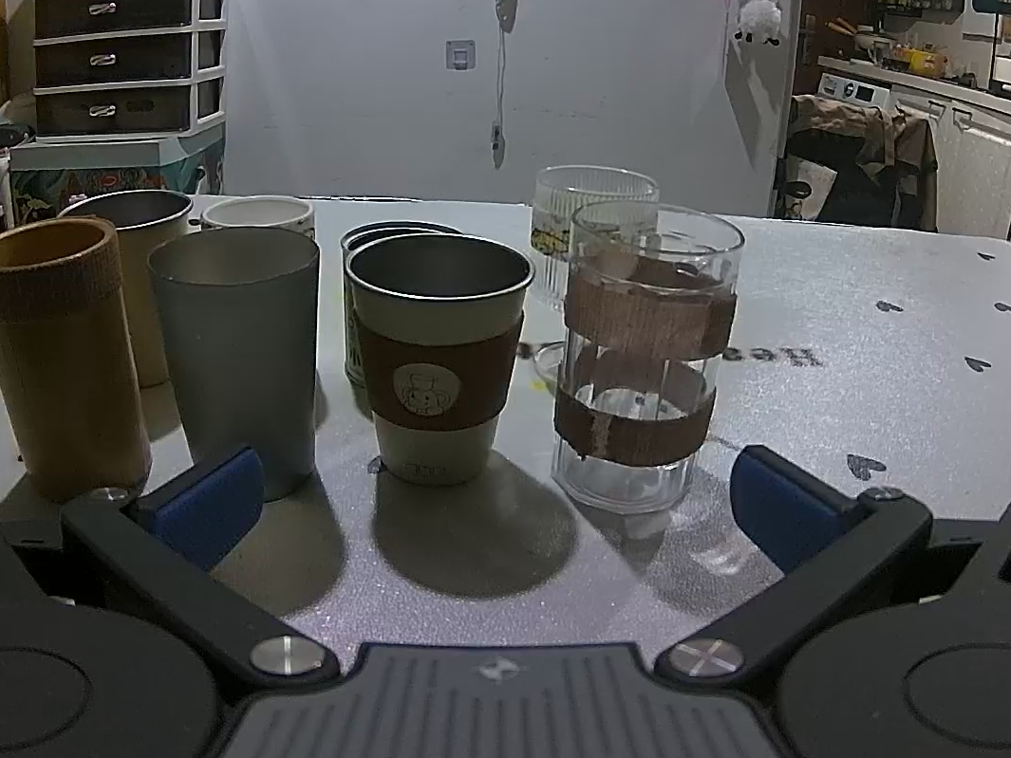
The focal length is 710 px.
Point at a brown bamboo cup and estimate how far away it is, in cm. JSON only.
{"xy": [56, 362], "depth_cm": 25.9}
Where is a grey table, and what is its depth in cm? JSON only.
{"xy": [925, 313], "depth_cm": 56.7}
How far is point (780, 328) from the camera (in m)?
0.523
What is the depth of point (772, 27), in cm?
123.8
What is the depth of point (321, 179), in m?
1.403
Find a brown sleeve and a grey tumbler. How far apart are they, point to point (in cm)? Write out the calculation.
Brown sleeve: pixel (437, 357), depth: about 29.5 cm
Grey tumbler: pixel (238, 352), depth: about 27.4 cm
Difference across the image: about 8.0 cm
Depth difference = 29.5 - 27.4 = 2.1 cm
Straight-line distance = sqrt(difference across the image^2 + depth difference^2) = sqrt(8.0^2 + 2.1^2) = 8.3 cm
